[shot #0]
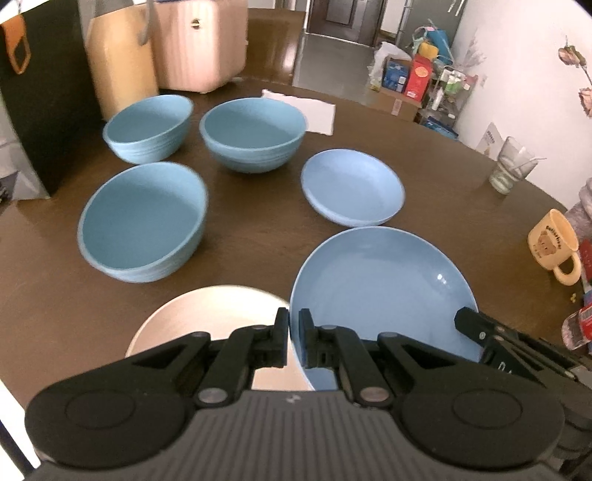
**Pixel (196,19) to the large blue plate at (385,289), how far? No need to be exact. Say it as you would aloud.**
five hundred sixty-one millimetres

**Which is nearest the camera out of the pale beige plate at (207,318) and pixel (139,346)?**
pixel (139,346)

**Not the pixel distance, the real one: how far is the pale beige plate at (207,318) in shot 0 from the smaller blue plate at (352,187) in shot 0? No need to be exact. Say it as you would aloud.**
two hundred sixty-eight millimetres

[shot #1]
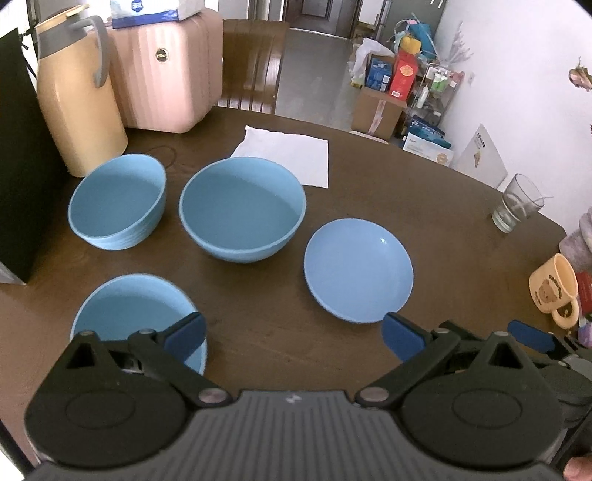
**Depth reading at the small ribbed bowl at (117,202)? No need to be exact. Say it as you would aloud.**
three hundred fifty-two millimetres

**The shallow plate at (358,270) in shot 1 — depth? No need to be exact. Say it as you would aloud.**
three hundred fifty-eight millimetres

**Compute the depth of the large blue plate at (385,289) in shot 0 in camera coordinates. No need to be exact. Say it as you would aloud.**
one hundred ninety-four millimetres

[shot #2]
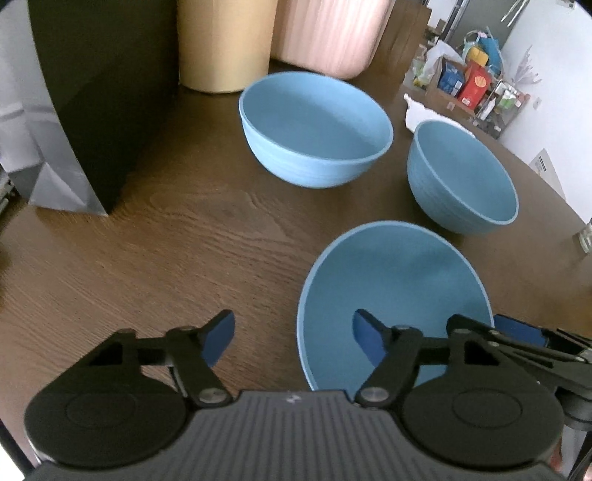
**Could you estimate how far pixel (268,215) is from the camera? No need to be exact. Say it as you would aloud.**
two hundred fifty-six millimetres

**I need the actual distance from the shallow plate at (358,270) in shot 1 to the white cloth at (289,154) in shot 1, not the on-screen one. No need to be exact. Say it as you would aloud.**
two hundred forty-five millimetres

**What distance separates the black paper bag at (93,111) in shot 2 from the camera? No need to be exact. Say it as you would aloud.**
one hundred fifty-nine millimetres

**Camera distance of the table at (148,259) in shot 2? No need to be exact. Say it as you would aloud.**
two hundred sixteen millimetres

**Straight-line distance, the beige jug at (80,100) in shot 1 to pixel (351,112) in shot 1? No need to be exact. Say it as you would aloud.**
two thousand one hundred eighty-seven millimetres

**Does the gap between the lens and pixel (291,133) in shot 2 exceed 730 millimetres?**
no

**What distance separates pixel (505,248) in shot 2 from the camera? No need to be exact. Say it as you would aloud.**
two hundred ninety-eight millimetres

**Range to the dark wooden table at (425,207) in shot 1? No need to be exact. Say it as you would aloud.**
four hundred forty-nine millimetres

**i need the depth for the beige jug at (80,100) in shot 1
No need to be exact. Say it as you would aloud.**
two hundred eighty-seven millimetres

